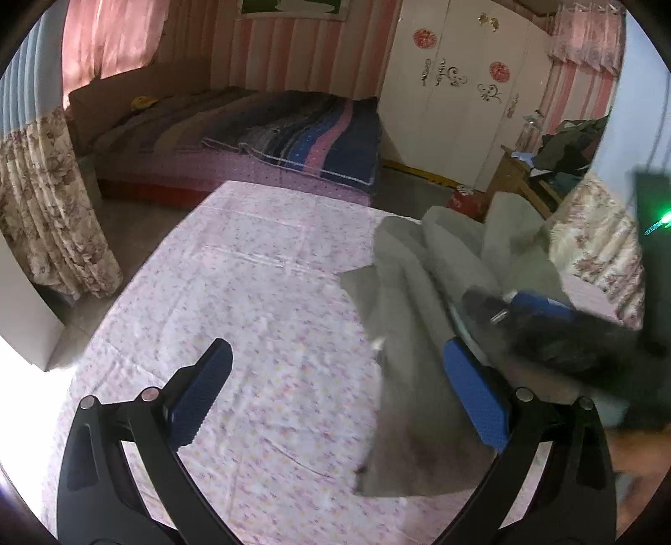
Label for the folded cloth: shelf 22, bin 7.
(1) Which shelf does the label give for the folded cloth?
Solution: Shelf 22
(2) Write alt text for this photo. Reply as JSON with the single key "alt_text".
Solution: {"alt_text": "A gripper reaching over a bed with a pale floral sheet and a rumpled grey-green cloth, with another bed and a white wardrobe behind."}
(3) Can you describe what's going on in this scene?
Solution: A black gripper with blue pads is held over a bed covered in a pale floral sheet, where a grey-green cloth lies rumpled on the right. Behind it are a second bed with a dark striped cover, a white wardrobe and pink striped walls. Patterned curtains hang at both sides of the view.
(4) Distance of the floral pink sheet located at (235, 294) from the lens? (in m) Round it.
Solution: Roughly 0.28 metres.
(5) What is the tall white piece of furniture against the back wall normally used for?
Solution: Storing clothes
